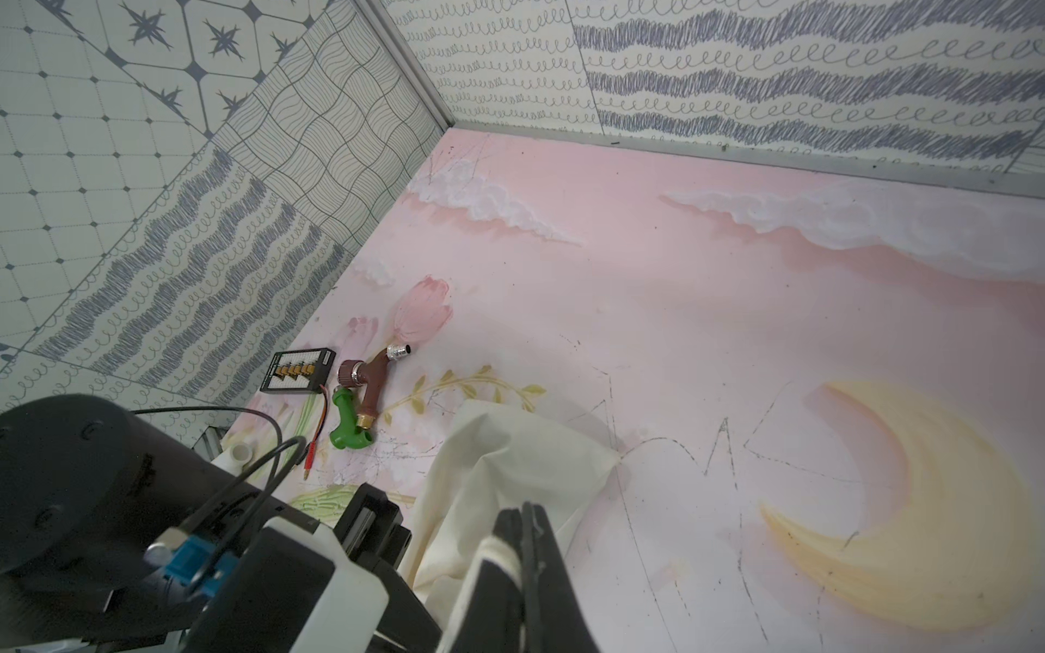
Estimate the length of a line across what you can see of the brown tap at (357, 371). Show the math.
Actual size ≈ 7.1 cm
Opposite edges: (340, 363), (383, 385)
Apparent size = sqrt((383 - 340)^2 + (385 - 363)^2) = 48 px
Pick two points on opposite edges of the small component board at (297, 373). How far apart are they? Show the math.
Actual size ≈ 7.2 cm
Opposite edges: (297, 350), (297, 393)
Apparent size = 393 - 350 = 43 px
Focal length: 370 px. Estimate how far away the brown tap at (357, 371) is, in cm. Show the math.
Distance from the camera = focal length * actual size / apparent size = 370 * 7.1 / 48 = 54.7 cm
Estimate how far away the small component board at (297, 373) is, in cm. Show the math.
Distance from the camera = focal length * actual size / apparent size = 370 * 7.2 / 43 = 62.0 cm
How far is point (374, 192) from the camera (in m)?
0.756
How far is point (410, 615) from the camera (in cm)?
17.5
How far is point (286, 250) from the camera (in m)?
0.671
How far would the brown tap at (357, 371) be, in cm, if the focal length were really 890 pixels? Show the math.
Distance from the camera = focal length * actual size / apparent size = 890 * 7.1 / 48 = 131.6 cm
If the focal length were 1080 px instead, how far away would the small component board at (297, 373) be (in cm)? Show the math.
Distance from the camera = focal length * actual size / apparent size = 1080 * 7.2 / 43 = 180.8 cm
